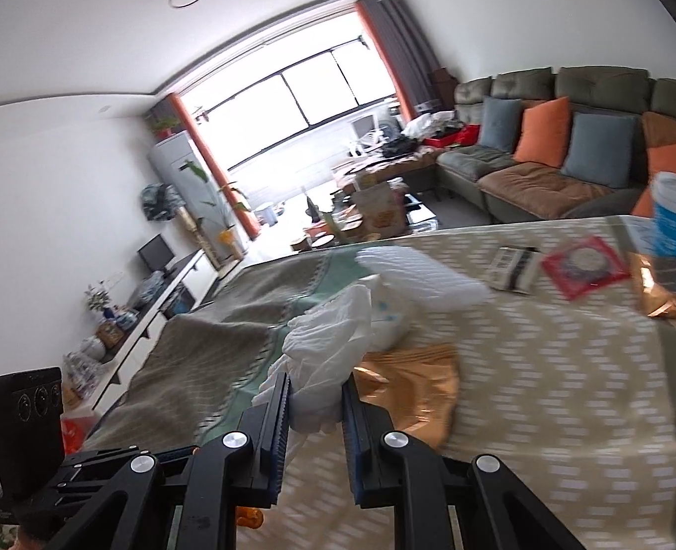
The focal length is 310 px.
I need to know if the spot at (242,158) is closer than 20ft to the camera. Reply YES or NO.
YES
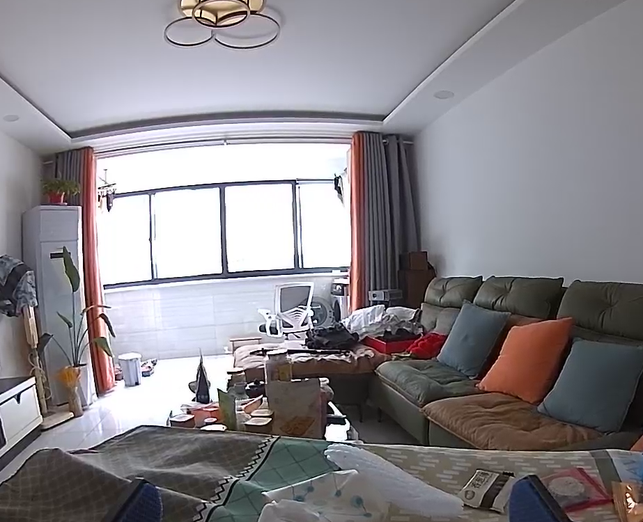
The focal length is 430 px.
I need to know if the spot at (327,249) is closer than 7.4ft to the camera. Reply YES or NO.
NO
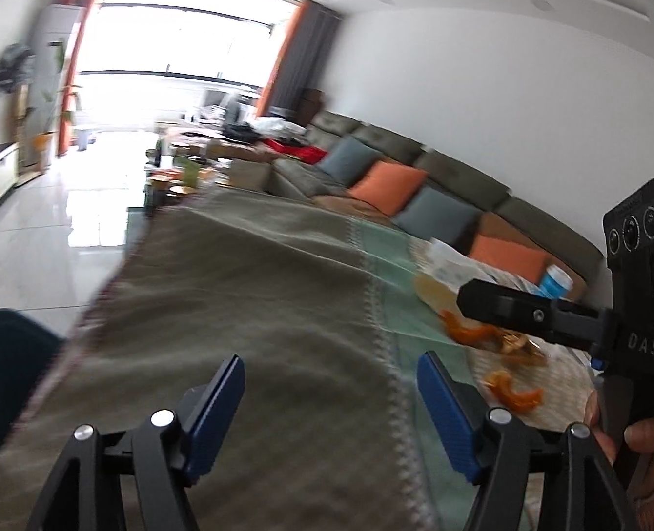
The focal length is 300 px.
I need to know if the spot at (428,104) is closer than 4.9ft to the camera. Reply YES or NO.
NO
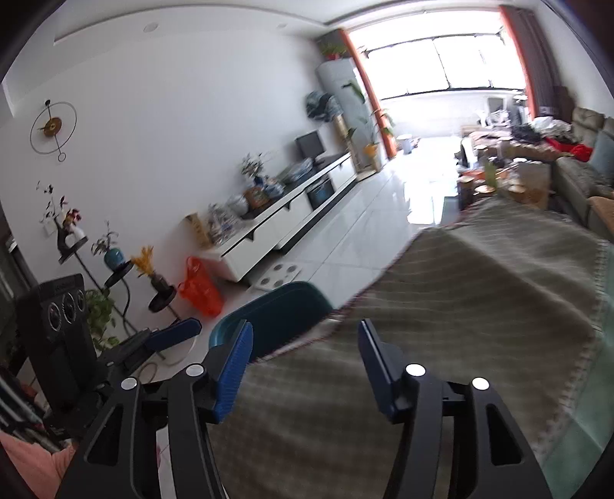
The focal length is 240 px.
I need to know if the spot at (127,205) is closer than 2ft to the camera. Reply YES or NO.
NO
